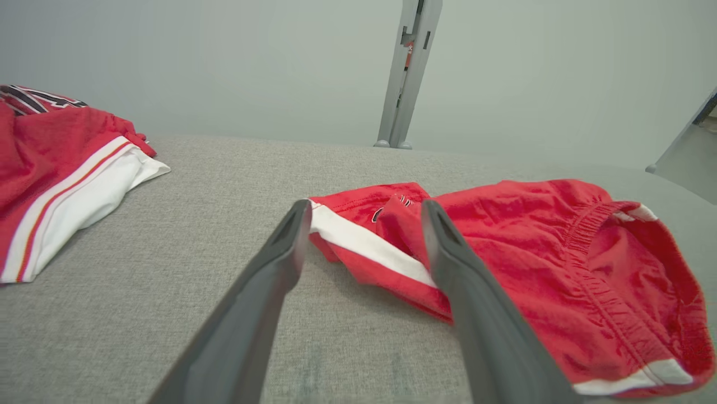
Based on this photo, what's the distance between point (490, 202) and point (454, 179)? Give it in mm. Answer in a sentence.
A straight line from point (490, 202) to point (454, 179) would be 118mm long.

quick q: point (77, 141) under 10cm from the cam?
No

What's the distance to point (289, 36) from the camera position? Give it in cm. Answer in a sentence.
Point (289, 36) appears at a camera distance of 53.7cm.

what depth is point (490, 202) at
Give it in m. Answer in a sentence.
From the viewpoint of this photo, point (490, 202) is 0.225m away.

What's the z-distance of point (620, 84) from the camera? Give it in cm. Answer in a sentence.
Point (620, 84) has a depth from the camera of 70.3cm.

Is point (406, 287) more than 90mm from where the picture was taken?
Yes

